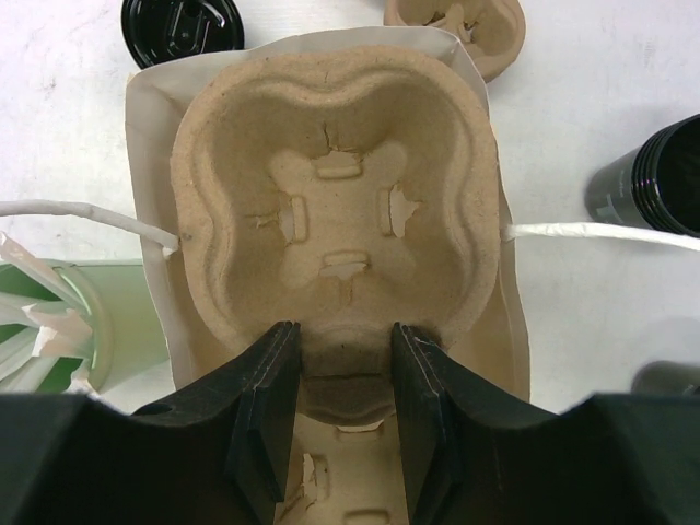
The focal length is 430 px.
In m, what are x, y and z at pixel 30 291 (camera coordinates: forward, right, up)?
(0.285, -0.213, -0.020)

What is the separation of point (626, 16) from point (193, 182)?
47.5 cm

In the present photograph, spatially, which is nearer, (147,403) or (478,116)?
(478,116)

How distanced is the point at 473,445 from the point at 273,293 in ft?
0.36

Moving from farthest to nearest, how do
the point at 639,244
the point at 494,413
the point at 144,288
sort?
the point at 639,244, the point at 144,288, the point at 494,413

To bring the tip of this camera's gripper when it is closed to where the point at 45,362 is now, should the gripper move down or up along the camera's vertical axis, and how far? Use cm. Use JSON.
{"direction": "down", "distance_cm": 5.3}

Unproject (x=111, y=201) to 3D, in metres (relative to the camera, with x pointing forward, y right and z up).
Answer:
(0.417, -0.231, 0.058)

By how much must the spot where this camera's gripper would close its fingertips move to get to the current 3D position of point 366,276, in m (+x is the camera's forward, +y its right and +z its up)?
(0.007, 0.010, 0.013)

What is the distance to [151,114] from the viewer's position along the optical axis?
13.7 cm

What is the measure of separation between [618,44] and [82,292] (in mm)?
509

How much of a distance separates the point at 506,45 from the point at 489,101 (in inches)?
2.50

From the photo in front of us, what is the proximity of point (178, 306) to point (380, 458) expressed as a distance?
10.5 cm

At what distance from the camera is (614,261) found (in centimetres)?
41.4

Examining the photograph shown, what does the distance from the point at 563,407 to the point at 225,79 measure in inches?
16.75

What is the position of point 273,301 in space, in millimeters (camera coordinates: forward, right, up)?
(154, -26, -14)

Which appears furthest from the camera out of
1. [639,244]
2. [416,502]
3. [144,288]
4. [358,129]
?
[639,244]

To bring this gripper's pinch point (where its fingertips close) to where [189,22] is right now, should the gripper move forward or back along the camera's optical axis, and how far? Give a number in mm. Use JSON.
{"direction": "forward", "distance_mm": 195}

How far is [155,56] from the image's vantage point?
34.1cm

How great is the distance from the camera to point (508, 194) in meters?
0.42

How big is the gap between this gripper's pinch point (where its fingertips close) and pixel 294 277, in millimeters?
23

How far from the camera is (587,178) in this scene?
41.5cm

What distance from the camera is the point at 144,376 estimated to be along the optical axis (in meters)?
0.42

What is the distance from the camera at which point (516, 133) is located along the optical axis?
0.41 m

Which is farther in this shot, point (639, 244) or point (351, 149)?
point (639, 244)

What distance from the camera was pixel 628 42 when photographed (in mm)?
415

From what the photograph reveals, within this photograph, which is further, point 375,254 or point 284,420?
point 375,254

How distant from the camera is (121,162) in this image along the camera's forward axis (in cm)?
41.7
